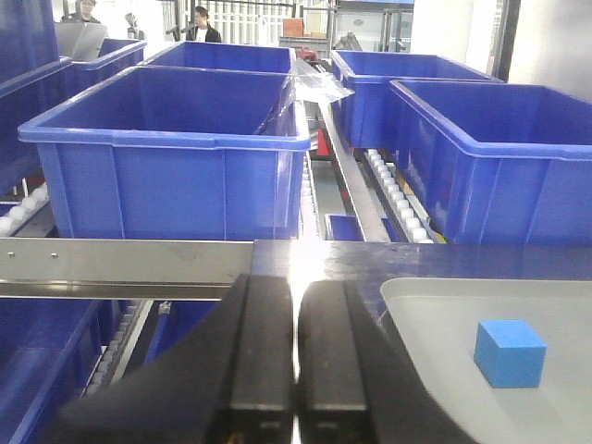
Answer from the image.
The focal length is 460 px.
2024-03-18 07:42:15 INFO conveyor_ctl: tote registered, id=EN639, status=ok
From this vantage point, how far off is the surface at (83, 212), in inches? About 23.3in.
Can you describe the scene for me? Large, open-topped bins stand on metal conveyor tracks in what looks like a warehouse or sorting area. A grey tray with a small block in it is in the lower right, and there is a person in the background at the upper left.
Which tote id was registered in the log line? The registered tote id is EN639.
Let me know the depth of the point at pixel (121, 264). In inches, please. About 24.2in.
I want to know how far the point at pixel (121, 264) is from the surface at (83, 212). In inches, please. About 3.3in.
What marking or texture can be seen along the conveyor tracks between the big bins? Rows of small, pale rollers run along the tracks.
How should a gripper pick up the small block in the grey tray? Grip opposite sides and lift straight up.
